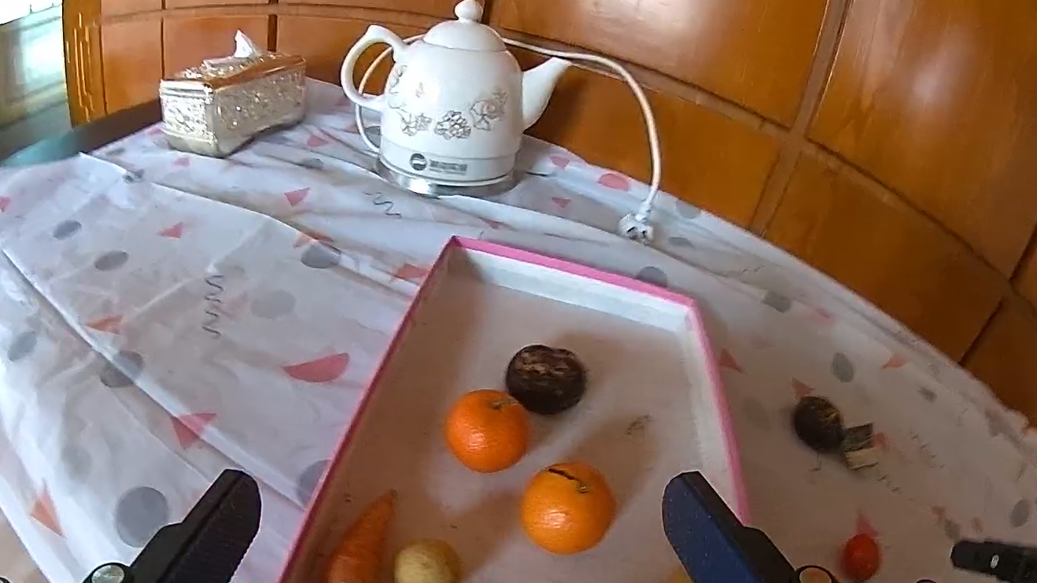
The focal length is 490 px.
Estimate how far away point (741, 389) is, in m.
0.316
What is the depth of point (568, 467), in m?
0.200
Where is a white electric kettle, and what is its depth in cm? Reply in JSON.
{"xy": [457, 108], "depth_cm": 42.1}
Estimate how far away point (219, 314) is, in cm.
29.4
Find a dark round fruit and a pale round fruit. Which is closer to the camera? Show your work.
Dark round fruit: at (544, 378), depth ≈ 25.6 cm
Pale round fruit: at (426, 566), depth ≈ 16.7 cm
Comparison: 16.7 < 25.6
Closer: pale round fruit
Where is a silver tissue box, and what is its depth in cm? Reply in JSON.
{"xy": [217, 104], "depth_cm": 46.3}
